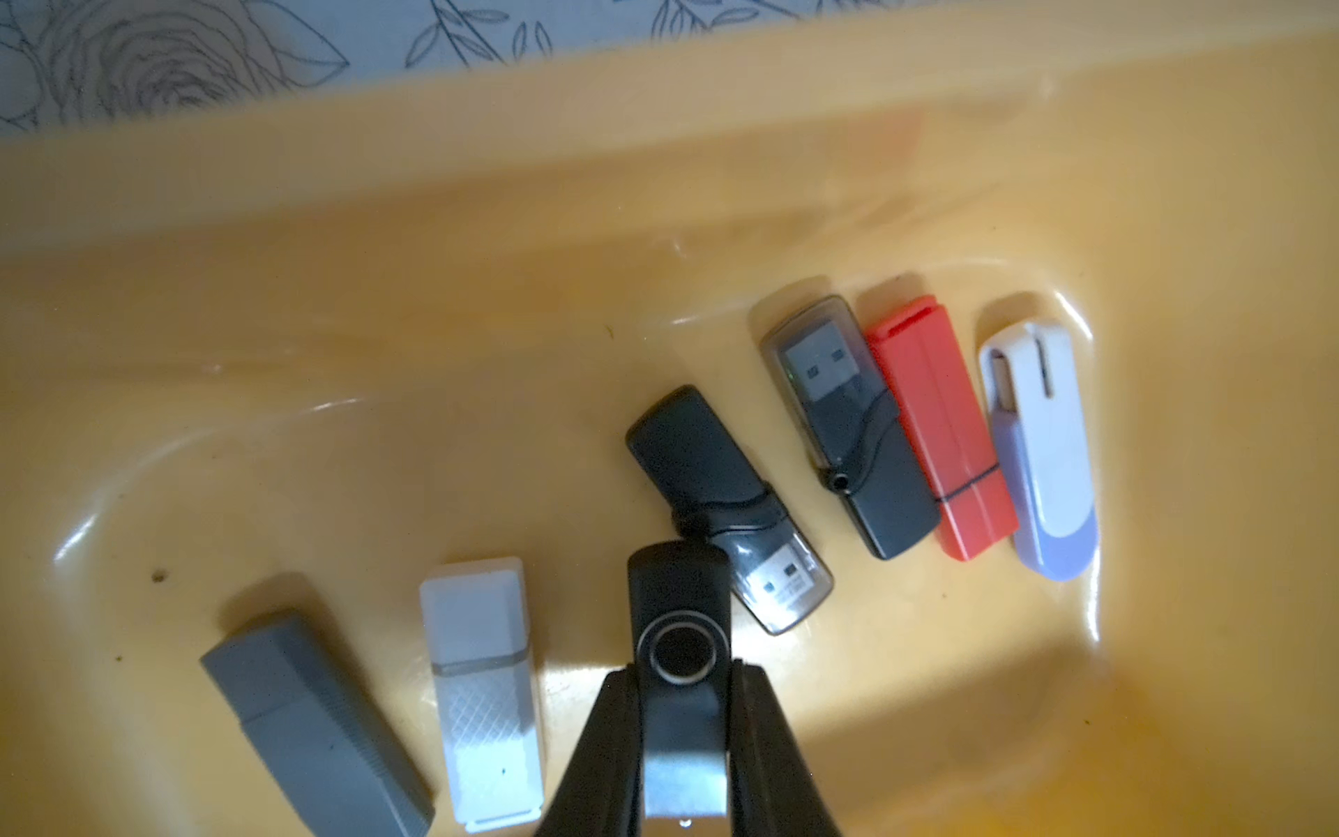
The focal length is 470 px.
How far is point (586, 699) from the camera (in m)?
0.10
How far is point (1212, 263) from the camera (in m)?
0.10
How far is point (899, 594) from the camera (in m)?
0.11
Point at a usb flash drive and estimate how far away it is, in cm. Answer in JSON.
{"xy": [830, 379], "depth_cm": 9.6}
